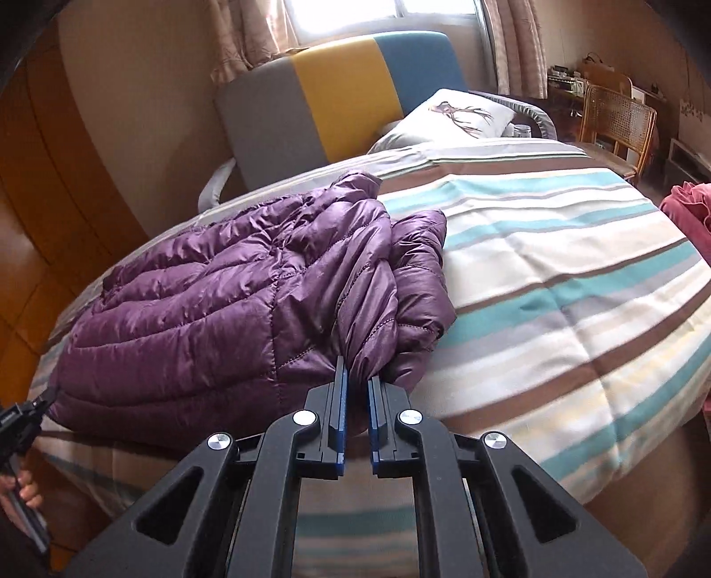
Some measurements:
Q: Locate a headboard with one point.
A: x=338, y=111
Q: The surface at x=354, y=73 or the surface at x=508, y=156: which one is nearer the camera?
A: the surface at x=508, y=156
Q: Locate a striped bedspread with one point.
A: x=556, y=276
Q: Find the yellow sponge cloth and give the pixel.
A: no yellow sponge cloth in view
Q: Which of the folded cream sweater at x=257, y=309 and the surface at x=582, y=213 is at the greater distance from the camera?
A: not visible
